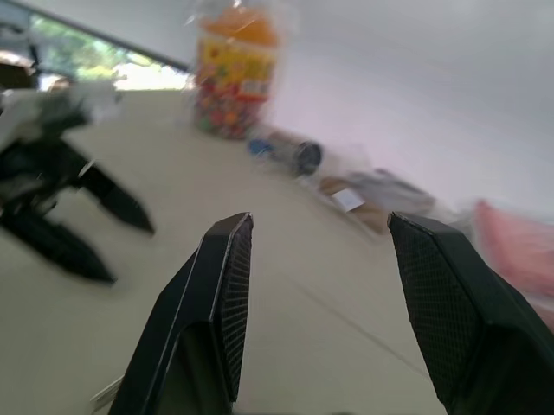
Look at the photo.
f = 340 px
<question>Is the point at <461, 396> nearer the camera than the point at <274, 134> is? (yes/no)</question>
<answer>yes</answer>
<question>The point at <64, 239> — depth? No need to be exact. Use a full sentence.</question>
<answer>In camera coordinates, the point at <64, 239> has a depth of 0.24 m.</answer>
<question>How far from the camera would you say the point at <190, 295> is? No need to be exact. Use a full sentence.</question>
<answer>The range from the camera to the point at <190, 295> is 0.06 m.</answer>
<question>Estimate depth: the point at <485, 291>. No need to be exact. Use a full sentence.</question>
<answer>Relative to the camera, the point at <485, 291> sits at a depth of 0.06 m.</answer>
<question>What's the distance to the point at <57, 234> from the camera position? No need to be exact. Tell me briefly.</question>
<answer>The scene depth at the point at <57, 234> is 0.24 m.</answer>
<question>Let me know the depth of the point at <246, 25>. No need to be exact. Use a full sentence.</question>
<answer>The estimated depth of the point at <246, 25> from the camera is 0.56 m.</answer>
<question>What's the straight distance from the point at <461, 396> over to the point at <274, 134>? No need to be exact. Use a full sentence.</question>
<answer>The point at <274, 134> lies at a distance from the point at <461, 396> of about 0.61 m.</answer>
